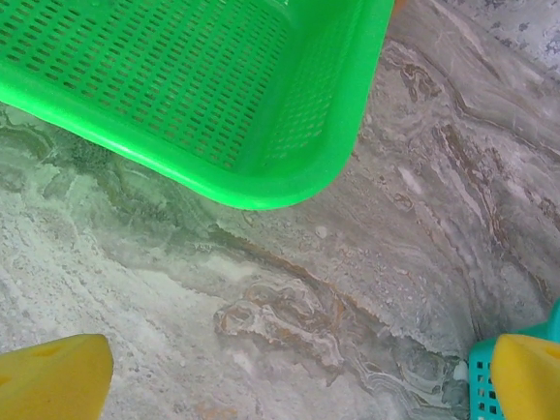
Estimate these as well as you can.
[request] What is the distance between the camera and point (84,329)? Answer in mm.
[reply] 230
[request] Camera-wise, point (352,60) or point (343,189), which is closer?
[reply] point (352,60)
[request] Depth comparison between point (211,78) and point (482,120): which is farther?
[reply] point (482,120)
[request] What's the depth of point (243,181) in this frame? Answer in mm.
[reply] 189
